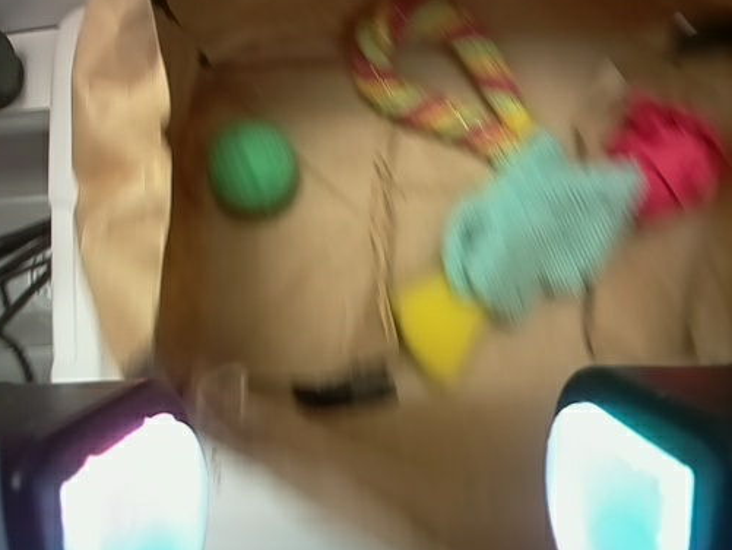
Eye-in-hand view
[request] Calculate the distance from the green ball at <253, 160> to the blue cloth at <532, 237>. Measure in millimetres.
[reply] 121 mm.
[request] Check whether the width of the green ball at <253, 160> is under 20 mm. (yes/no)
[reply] No.
